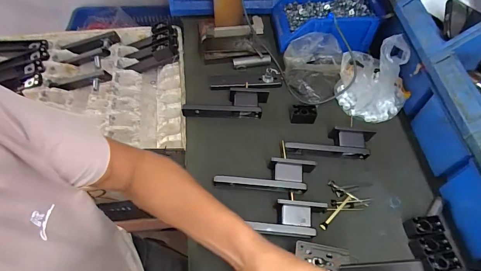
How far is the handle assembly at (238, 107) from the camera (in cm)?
64.4
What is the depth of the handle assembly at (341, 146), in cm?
60.2
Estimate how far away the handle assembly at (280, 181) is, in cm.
55.5
